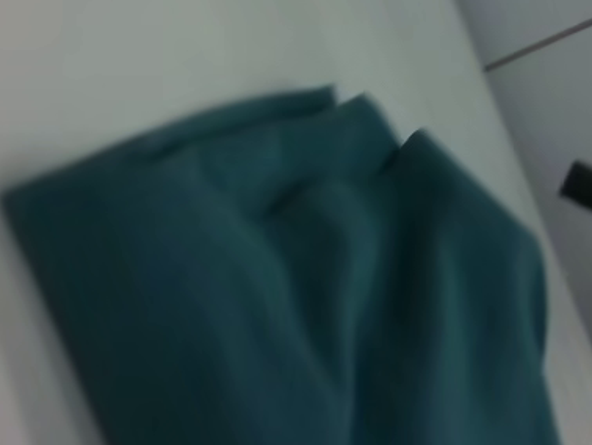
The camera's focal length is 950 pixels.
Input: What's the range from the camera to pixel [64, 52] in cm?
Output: 29.3
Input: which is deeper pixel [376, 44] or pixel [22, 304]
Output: pixel [376, 44]
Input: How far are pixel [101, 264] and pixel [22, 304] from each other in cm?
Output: 2.4
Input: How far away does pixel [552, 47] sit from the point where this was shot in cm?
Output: 81.0
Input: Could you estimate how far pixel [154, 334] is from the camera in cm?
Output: 25.0
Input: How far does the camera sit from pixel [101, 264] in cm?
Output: 25.0
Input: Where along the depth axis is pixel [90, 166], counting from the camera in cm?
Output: 26.8
